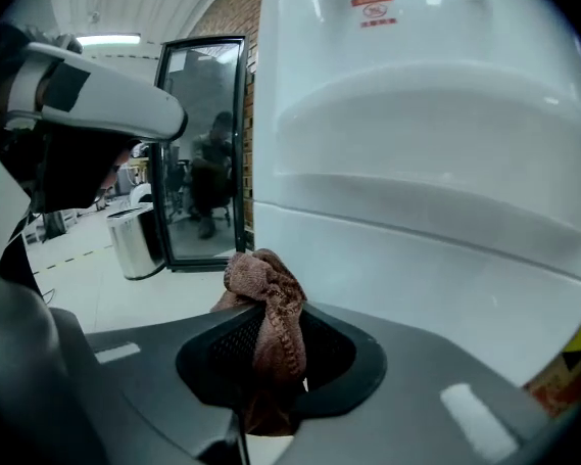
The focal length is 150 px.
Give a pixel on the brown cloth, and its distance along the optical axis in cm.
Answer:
(276, 317), 8.0 cm

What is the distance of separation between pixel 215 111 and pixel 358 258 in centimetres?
67.9

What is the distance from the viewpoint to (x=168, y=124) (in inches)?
2.19

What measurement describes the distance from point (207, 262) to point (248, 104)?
77.0cm

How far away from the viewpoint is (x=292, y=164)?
0.295 ft

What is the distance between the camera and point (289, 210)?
0.335 feet

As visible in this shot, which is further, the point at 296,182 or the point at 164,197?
the point at 164,197

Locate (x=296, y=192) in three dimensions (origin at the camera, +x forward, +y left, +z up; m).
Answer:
(0.094, -0.004, 0.025)

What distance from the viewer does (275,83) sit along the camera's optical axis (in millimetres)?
79

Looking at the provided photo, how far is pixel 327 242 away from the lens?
0.091 meters

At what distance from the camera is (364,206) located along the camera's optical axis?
0.071 metres

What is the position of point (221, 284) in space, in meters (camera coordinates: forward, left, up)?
(0.579, 0.281, -0.215)

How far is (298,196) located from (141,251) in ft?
2.618

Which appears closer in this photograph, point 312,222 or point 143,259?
point 312,222

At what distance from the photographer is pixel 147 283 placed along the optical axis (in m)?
0.514

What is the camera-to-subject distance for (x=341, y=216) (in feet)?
0.264

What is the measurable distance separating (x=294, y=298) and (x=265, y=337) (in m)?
0.028
